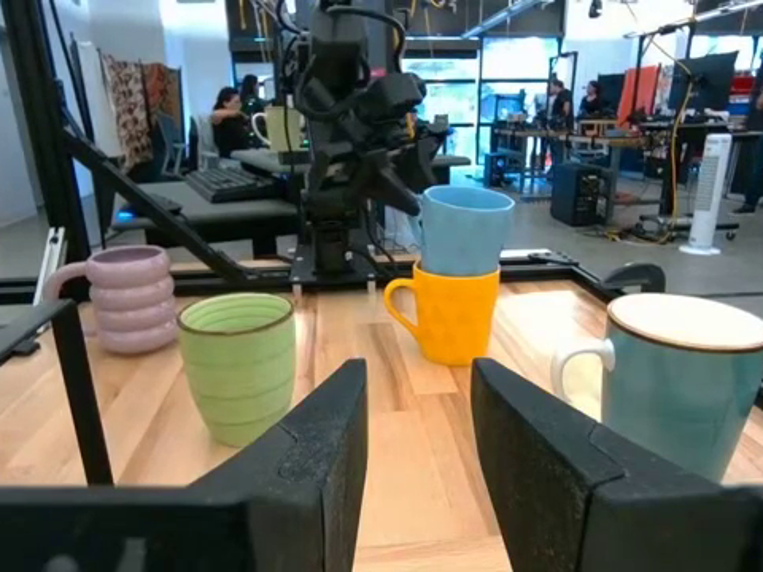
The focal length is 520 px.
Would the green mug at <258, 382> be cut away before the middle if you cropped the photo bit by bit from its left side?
Yes.
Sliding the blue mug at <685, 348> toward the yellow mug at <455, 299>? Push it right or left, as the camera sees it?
Left.
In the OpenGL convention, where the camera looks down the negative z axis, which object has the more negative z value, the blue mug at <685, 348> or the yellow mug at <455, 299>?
The yellow mug.
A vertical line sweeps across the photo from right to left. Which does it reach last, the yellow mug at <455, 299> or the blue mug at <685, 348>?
The yellow mug.
